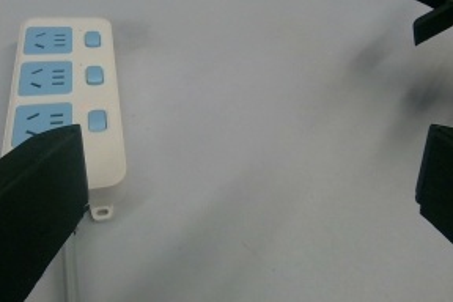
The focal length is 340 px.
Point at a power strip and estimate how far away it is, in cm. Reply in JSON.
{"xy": [63, 95], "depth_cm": 23.3}
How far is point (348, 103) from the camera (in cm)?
32.9
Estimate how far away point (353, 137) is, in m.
0.30
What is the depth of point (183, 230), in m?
0.22
